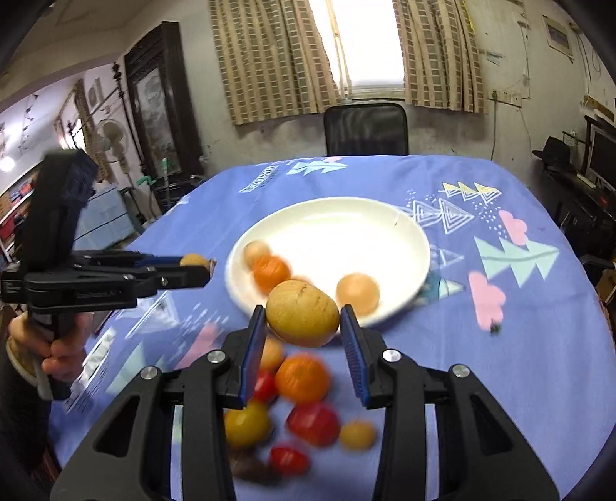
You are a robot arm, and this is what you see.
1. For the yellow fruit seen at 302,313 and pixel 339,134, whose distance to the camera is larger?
Pixel 339,134.
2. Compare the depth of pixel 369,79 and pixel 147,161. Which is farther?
Pixel 147,161.
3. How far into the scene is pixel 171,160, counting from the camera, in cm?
~148.2 cm.
